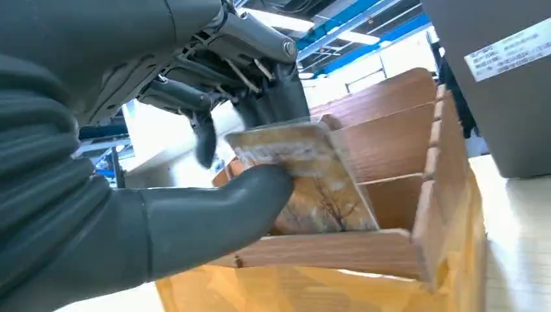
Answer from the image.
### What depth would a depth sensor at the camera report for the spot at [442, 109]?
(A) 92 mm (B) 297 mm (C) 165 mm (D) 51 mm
C

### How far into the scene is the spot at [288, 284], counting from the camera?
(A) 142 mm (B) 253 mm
A

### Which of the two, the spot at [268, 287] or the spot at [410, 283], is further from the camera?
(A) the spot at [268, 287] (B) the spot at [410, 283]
A

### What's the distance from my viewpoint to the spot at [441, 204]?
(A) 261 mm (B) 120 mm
B

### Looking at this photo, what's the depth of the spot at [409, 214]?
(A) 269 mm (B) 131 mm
B

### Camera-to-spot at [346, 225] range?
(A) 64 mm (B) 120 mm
B

